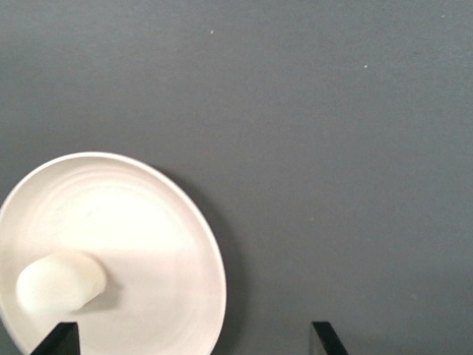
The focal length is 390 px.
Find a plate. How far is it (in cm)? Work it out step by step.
Pixel: (150, 330)
Edge pixels: (6, 198), (210, 352)
Apparent size = √((210 - 6)² + (352 - 198)²) = 256 px
True size ≈ 19.4 cm
Distance from the camera = focal length × true size / apparent size = 390 × 19.4 / 256 = 29.6 cm
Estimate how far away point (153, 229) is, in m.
0.303
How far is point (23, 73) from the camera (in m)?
0.314
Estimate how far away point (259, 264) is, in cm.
29.4
